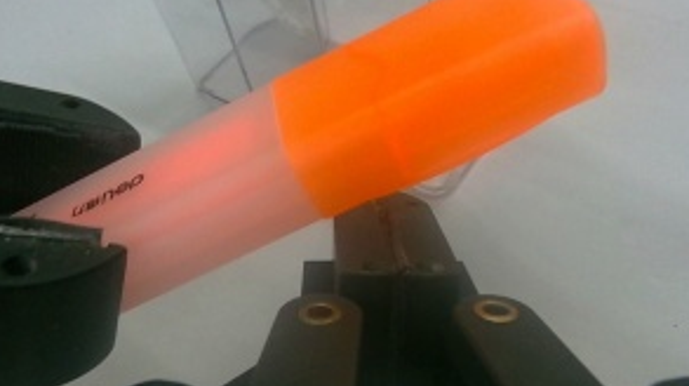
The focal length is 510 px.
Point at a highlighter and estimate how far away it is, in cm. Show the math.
Position in the image: (405, 102)
Edges: (124, 244), (591, 10)
Size in pixels = √((591 − 124)² + (244 − 10)²) = 522 px
Physical size ≈ 5.8 cm
Distance from the camera = focal length × physical size / size in pixels = 510 × 5.8 / 522 = 5.7 cm
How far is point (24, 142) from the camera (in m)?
0.071
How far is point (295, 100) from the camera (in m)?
0.061
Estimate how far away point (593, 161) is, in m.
0.175
